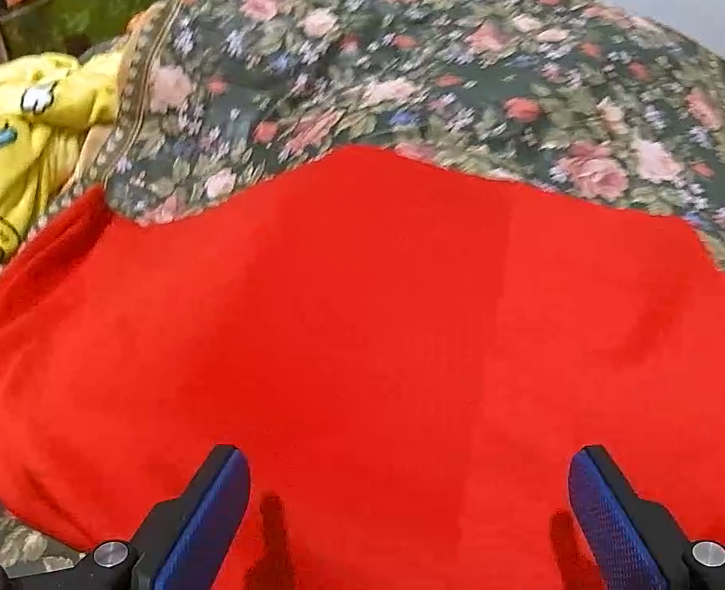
Prompt: Tell me how far into the scene the point at column 441, row 409 sits, measured from the camera.
Response: about 0.173 metres

Prompt: Give an estimate of the distance between the point at column 326, row 515 and the point at column 217, row 526.
Response: about 0.067 metres

Prompt: Is the point at column 326, row 515 farther from the camera than the point at column 326, row 91? Write 1 for yes and 0 for no.
Response: 0

